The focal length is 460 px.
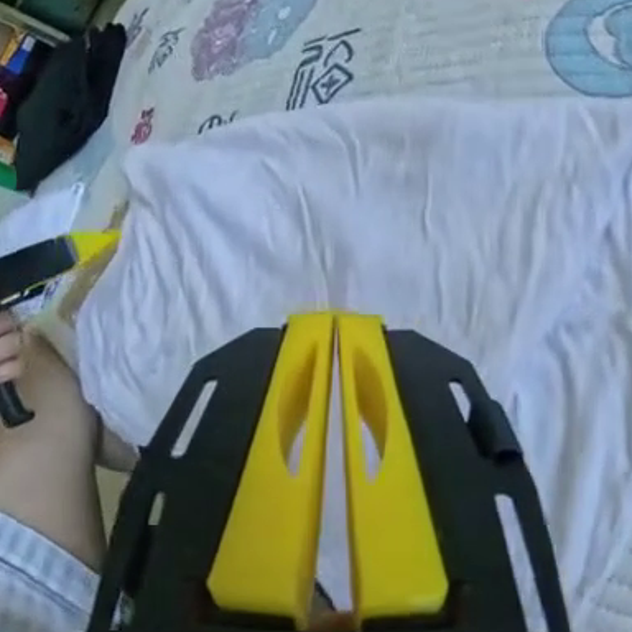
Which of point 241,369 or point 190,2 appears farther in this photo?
point 190,2

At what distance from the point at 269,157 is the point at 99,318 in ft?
0.753

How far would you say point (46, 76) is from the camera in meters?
0.602

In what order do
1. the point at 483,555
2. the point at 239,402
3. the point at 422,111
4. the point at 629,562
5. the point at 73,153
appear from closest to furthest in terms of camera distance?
the point at 483,555, the point at 239,402, the point at 629,562, the point at 422,111, the point at 73,153

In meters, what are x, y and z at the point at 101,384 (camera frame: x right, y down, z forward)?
(-0.202, 0.062, 0.406)

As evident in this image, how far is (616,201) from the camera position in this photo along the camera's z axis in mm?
170

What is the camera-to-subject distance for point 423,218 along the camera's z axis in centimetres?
22.9

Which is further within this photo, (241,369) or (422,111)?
(422,111)

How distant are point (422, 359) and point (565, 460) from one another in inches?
4.38

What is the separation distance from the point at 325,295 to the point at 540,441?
0.138 meters

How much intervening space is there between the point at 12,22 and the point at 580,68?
230.3cm

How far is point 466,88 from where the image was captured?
22.7 cm

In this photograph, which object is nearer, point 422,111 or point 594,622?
point 594,622

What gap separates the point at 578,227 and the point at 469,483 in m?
0.153

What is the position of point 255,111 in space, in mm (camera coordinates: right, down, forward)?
(-48, -161, 345)

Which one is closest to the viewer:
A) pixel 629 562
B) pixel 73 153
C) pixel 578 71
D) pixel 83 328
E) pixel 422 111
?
pixel 629 562

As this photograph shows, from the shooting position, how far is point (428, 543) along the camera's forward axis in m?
0.063

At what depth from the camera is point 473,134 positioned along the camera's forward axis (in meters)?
0.220

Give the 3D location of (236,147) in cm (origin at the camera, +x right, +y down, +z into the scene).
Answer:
(-6.3, -13.1, 34.6)

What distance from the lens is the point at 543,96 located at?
0.198 meters

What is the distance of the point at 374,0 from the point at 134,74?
394 millimetres

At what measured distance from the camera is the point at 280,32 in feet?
1.152

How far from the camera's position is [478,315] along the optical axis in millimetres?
201
